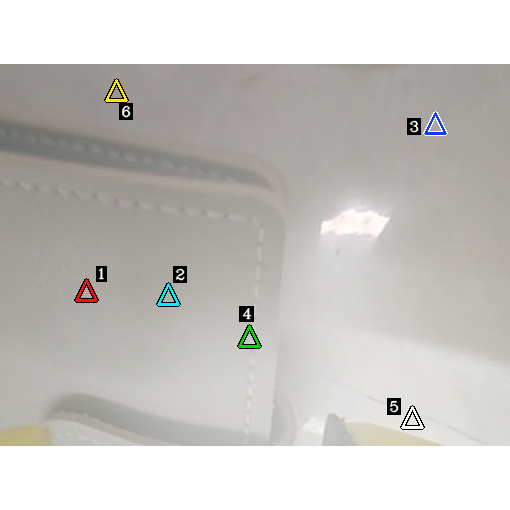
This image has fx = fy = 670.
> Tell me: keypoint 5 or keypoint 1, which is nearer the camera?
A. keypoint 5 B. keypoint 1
B. keypoint 1
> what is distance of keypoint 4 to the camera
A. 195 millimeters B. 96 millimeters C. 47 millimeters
B. 96 millimeters
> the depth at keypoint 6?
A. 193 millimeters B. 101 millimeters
B. 101 millimeters
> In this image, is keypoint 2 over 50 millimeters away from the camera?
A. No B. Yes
B. Yes
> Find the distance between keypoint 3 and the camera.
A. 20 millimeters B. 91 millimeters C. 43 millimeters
B. 91 millimeters
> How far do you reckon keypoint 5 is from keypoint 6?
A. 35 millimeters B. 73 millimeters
B. 73 millimeters
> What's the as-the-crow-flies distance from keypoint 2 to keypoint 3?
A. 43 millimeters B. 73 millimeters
A. 43 millimeters
